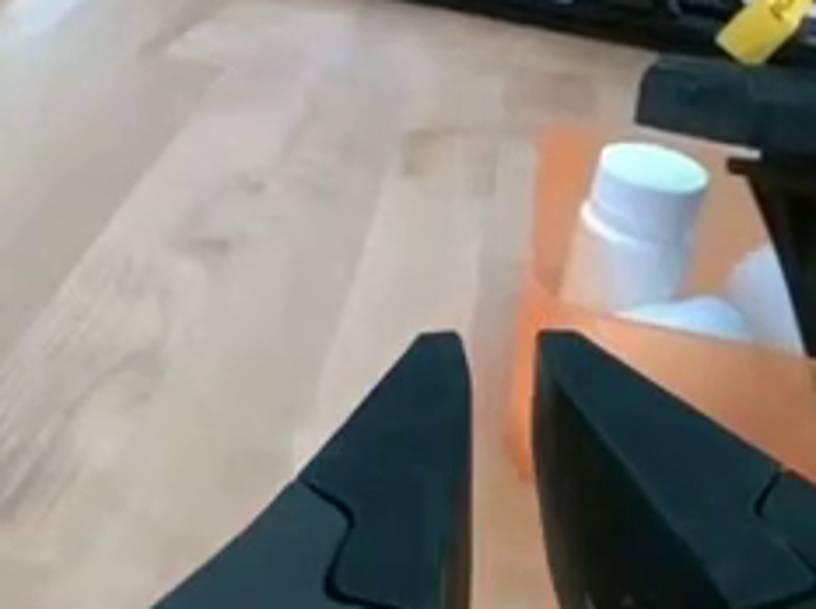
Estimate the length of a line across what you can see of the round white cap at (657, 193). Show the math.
Real size ≈ 3.2 cm
Opposite edges: (597, 174), (697, 207)
Size in the image = √((697 - 597)² + (207 - 174)²) = 105 px
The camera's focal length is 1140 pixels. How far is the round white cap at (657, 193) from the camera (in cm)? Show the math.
Distance from the camera = focal length · real size / size in the image = 1140 · 3.2 / 105 = 34.7 cm
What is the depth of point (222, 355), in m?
0.366
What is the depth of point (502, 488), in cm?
33.0
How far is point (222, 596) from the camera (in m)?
0.060
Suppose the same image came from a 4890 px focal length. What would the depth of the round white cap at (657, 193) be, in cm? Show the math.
Distance from the camera = focal length · real size / size in the image = 4890 · 3.2 / 105 = 149.0 cm
